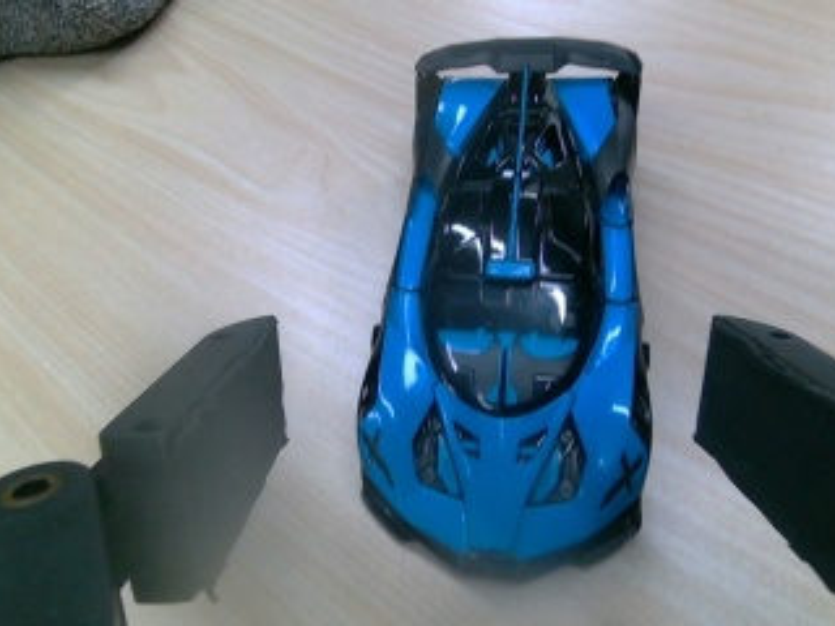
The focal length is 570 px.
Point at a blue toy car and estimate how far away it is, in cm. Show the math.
Pixel: (507, 402)
Edges: (384, 305), (637, 305)
Size in pixels = 637 − 384 = 253 px
Real size ≈ 6.3 cm
Distance = focal length × real size / size in pixels = 570 × 6.3 / 253 = 14.2 cm
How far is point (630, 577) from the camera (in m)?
0.131
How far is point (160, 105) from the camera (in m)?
0.233
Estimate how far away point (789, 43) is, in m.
0.215
